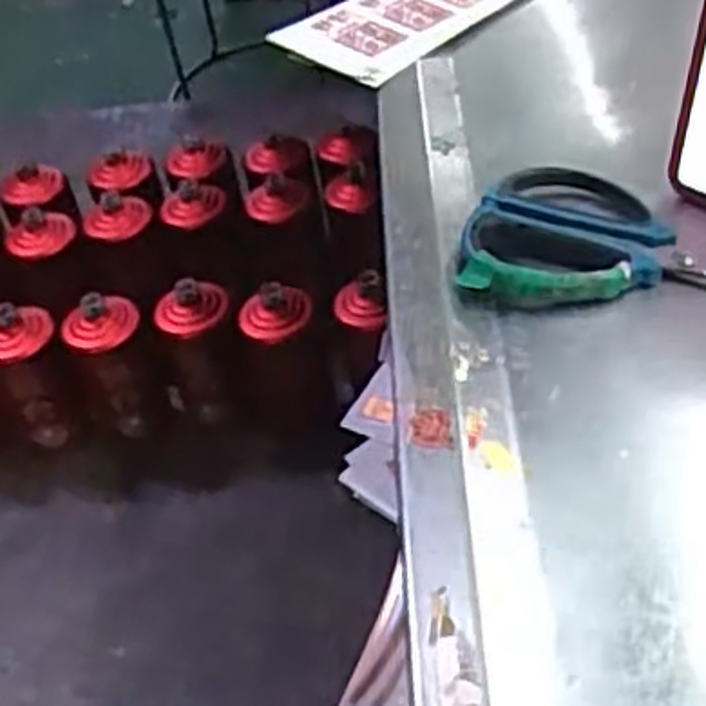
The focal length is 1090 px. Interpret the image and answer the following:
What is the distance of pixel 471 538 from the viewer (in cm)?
37.4

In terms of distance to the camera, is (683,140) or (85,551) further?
(85,551)

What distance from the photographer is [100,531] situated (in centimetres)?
119.7

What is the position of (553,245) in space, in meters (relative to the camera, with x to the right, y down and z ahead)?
(0.089, -0.048, 0.479)

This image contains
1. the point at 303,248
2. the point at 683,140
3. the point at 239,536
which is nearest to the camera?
the point at 683,140

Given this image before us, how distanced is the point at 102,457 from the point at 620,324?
0.853 metres

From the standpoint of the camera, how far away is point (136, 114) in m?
1.712

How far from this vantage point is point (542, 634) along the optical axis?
1.144ft

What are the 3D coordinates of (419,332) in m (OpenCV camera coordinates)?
(0.027, -0.009, 0.450)

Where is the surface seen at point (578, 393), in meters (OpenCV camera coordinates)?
(0.089, 0.016, 0.425)

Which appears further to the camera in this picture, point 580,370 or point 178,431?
point 178,431

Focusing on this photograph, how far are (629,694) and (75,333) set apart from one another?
0.896 meters

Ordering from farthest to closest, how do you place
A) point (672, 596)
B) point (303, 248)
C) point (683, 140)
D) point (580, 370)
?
1. point (303, 248)
2. point (683, 140)
3. point (580, 370)
4. point (672, 596)

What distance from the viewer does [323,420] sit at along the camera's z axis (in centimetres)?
116.6

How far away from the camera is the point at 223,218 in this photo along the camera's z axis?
1291 millimetres

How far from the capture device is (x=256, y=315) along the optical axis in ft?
3.683

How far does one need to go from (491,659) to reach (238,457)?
0.863m

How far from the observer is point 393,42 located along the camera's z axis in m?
0.629

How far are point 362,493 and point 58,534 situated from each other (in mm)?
578

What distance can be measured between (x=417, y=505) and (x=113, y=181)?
3.361 ft

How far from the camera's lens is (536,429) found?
0.416 metres

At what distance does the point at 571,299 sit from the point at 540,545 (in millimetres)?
124

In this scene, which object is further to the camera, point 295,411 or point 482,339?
point 295,411
